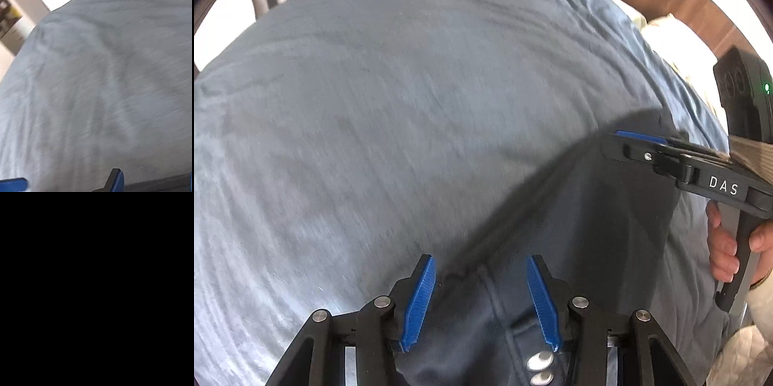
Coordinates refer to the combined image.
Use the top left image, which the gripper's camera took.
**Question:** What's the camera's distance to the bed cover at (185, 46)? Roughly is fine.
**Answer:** 26 centimetres.

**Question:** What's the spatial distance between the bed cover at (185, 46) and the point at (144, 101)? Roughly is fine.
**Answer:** 11 centimetres.

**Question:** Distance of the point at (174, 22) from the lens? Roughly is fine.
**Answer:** 32 centimetres.

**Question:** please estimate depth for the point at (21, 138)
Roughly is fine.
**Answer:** 41 centimetres.

